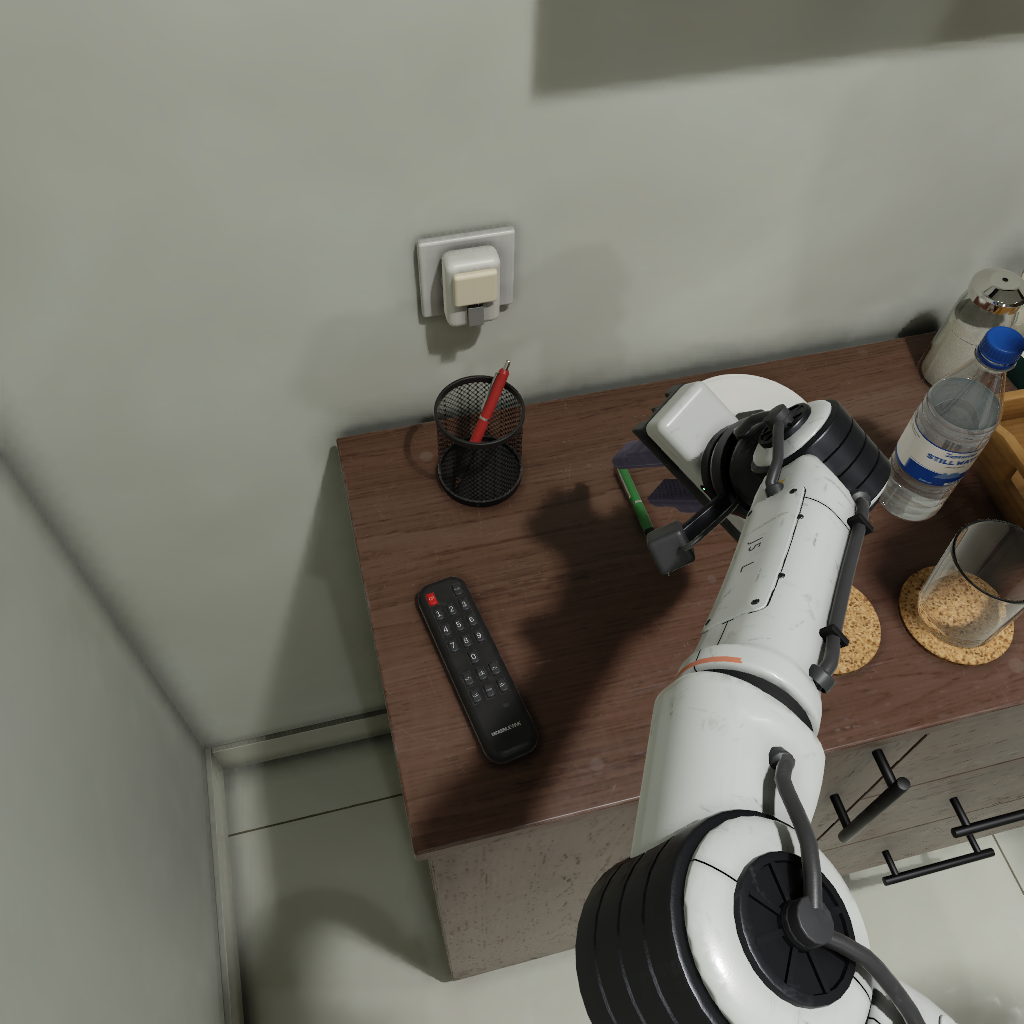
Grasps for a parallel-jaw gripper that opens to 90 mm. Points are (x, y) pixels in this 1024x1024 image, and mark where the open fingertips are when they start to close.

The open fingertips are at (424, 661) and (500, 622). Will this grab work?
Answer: Yes

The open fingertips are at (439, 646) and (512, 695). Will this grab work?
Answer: No

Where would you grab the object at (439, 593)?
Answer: [[438, 683], [510, 654]]

